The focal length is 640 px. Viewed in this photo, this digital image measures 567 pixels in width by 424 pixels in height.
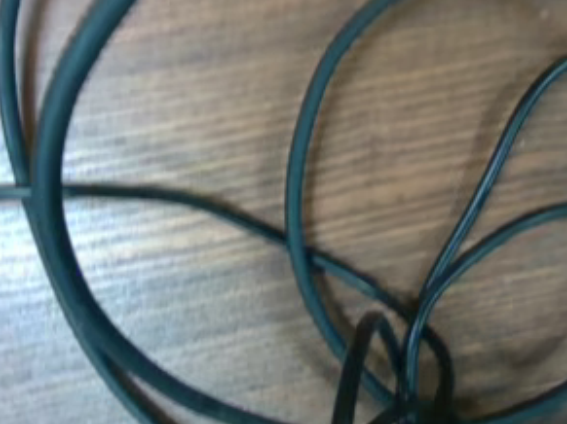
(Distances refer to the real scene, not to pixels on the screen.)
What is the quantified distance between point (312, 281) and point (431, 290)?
31 mm

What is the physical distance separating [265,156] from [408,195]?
3.7 centimetres

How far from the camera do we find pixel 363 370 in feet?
0.520

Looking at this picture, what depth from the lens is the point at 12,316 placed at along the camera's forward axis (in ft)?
0.562

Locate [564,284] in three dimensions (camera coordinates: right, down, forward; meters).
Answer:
(0.074, 0.019, 0.157)

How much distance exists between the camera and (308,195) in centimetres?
16.3

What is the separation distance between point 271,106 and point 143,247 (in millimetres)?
49

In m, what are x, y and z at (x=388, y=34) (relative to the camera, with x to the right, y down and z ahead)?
(0.027, -0.045, 0.161)

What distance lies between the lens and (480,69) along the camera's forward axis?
0.159 meters

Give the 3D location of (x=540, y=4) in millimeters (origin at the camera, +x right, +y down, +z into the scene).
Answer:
(66, -53, 157)

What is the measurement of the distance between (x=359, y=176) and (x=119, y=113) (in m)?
0.062

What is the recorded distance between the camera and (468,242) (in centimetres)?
15.9

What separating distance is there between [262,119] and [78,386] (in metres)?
0.083

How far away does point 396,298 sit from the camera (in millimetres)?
161

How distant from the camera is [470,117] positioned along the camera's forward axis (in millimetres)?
159

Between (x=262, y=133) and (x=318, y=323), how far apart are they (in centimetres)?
5.0

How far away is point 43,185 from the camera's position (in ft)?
0.556

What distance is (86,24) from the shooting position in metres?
0.169
